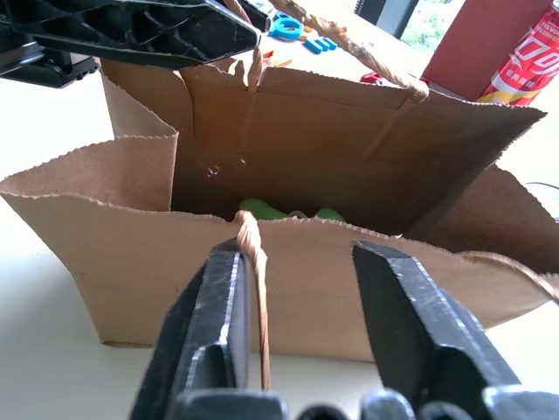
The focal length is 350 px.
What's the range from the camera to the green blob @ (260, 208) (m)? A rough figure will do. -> By my estimate, the green blob @ (260, 208) is 0.24 metres from the camera.
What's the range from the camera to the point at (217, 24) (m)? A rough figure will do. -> By my estimate, the point at (217, 24) is 0.11 metres from the camera.
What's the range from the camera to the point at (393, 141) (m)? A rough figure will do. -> By my estimate, the point at (393, 141) is 0.21 metres from the camera.
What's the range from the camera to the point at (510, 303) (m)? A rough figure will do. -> By my estimate, the point at (510, 303) is 0.15 metres from the camera.
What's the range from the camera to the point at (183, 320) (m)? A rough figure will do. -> By my estimate, the point at (183, 320) is 0.06 metres from the camera.
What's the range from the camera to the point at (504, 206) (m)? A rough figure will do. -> By my estimate, the point at (504, 206) is 0.20 metres from the camera.
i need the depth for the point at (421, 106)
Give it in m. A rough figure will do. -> The point at (421, 106) appears at a camera distance of 0.19 metres.
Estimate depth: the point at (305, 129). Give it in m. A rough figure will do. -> The photo places the point at (305, 129) at a depth of 0.20 metres.
